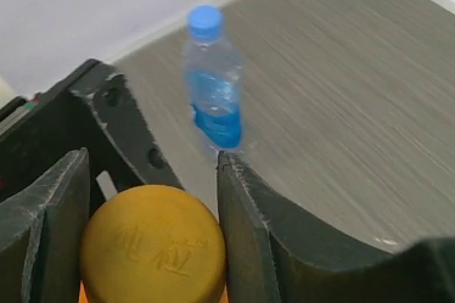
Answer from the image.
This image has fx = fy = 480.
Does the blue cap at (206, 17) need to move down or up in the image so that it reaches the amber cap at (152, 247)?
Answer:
down
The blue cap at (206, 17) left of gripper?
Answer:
no
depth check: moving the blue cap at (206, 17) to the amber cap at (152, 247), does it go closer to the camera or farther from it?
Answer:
closer
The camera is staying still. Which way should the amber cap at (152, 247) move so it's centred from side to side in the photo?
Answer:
right
